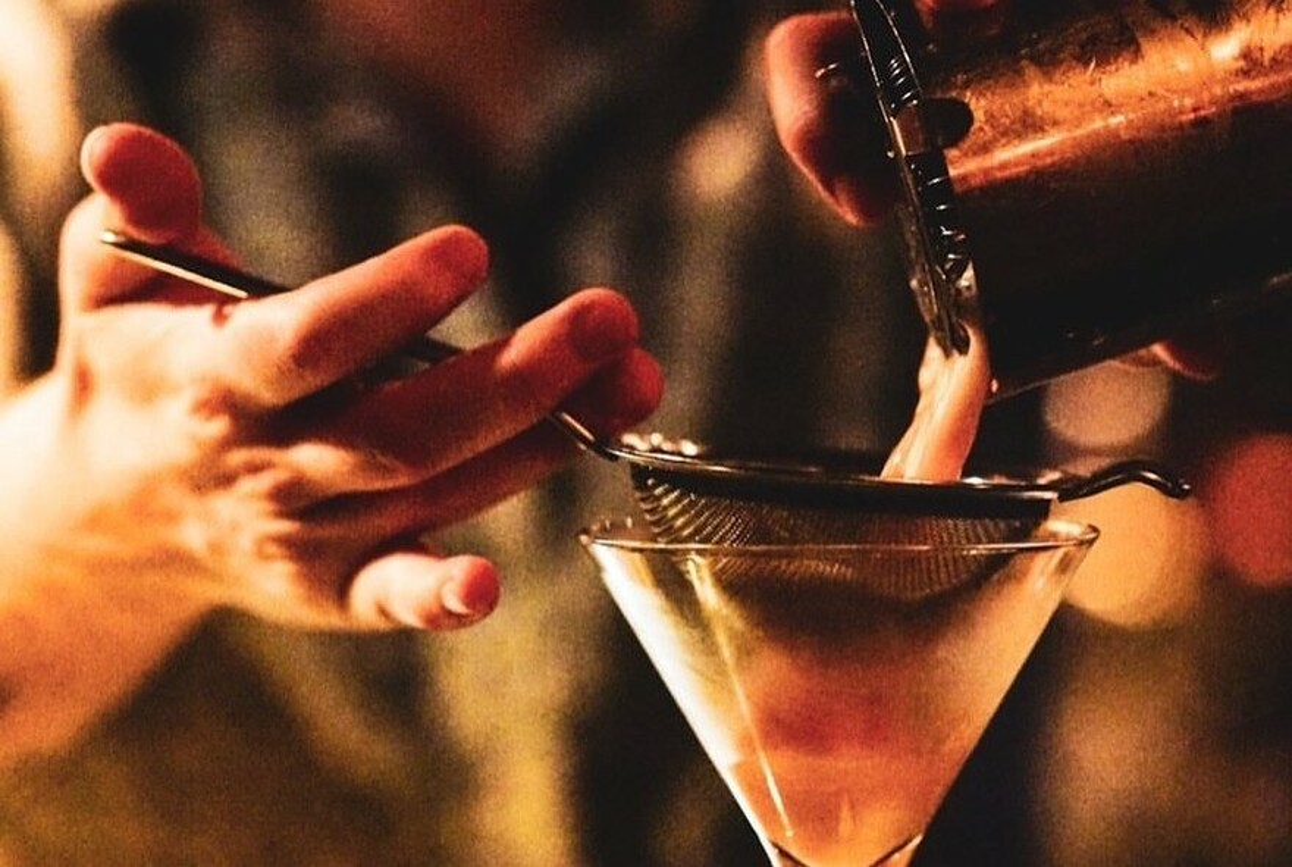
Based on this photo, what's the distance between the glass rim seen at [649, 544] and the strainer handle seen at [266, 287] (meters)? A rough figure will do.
Somewhere around 0.10 m.
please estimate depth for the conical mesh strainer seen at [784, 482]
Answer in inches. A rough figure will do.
18 in.
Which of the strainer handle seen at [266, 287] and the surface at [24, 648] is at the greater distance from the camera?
That would be the surface at [24, 648].
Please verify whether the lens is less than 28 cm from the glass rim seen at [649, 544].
no
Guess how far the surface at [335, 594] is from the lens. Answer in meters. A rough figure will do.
Roughly 0.52 m from the viewpoint.
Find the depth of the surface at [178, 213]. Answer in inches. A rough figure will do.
Around 18 in.
